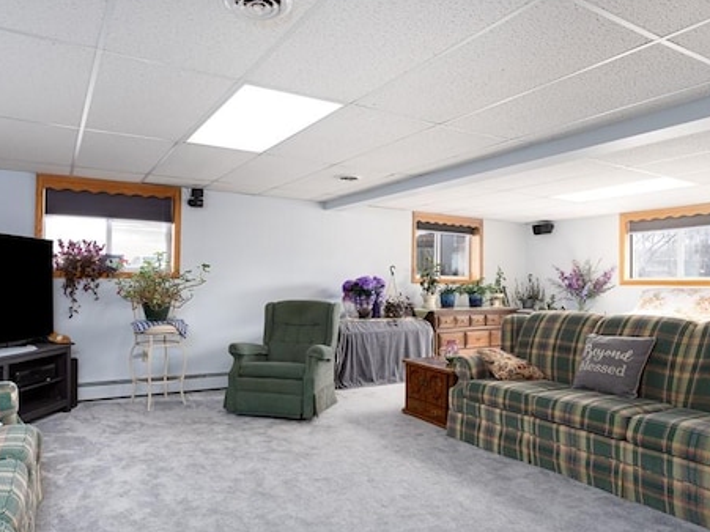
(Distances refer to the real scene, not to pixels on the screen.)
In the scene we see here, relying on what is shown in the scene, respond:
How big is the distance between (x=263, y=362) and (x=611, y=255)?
5.14m

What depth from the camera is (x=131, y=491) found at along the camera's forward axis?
2.81m

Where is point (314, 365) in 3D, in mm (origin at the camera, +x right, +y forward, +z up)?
(-360, 4457, -874)

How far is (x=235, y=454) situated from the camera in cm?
348

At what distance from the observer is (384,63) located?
2.48 m

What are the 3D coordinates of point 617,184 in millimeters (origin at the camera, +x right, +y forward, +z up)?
(2606, 5308, 797)

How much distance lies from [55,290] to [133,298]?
0.79 meters

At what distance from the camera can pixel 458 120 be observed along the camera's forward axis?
3315mm

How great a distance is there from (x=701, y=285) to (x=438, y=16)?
231 inches

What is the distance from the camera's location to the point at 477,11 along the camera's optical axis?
2.03m

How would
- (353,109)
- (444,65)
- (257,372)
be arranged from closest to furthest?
(444,65), (353,109), (257,372)

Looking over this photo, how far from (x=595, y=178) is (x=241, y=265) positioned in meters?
3.77

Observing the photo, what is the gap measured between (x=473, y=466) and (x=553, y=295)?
522 centimetres

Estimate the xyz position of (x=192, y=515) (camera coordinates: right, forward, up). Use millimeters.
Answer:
(-830, 2548, -1276)

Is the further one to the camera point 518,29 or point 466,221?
point 466,221

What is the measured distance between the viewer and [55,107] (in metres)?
3.05

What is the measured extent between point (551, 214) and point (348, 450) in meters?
5.11

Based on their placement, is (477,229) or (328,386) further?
(477,229)

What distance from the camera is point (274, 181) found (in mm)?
5217

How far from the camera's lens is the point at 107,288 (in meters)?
5.21

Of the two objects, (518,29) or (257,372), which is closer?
(518,29)

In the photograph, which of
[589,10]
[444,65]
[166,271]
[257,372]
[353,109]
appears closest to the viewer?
[589,10]

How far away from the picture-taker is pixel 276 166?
455cm
